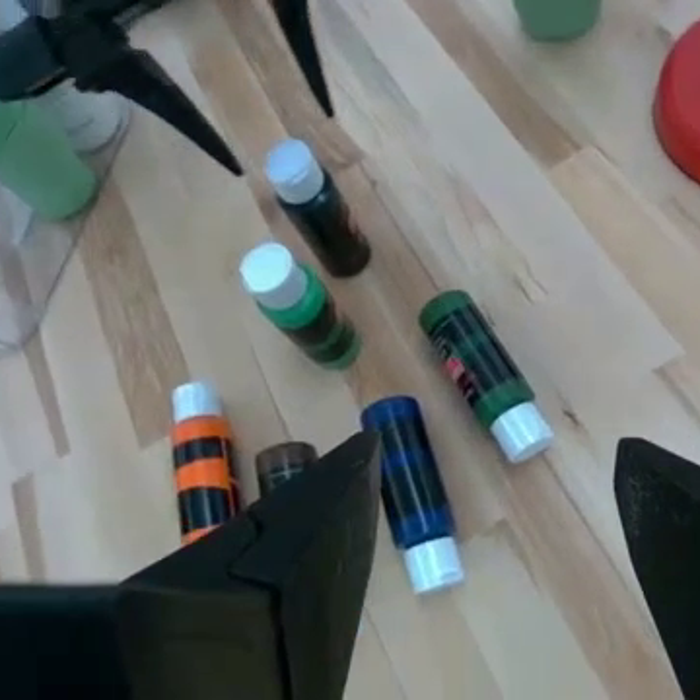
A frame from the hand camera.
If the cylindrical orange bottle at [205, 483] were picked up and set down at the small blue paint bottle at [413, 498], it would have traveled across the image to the right.
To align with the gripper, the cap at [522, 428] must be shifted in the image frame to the left.
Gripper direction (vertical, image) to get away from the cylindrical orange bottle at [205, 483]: up.
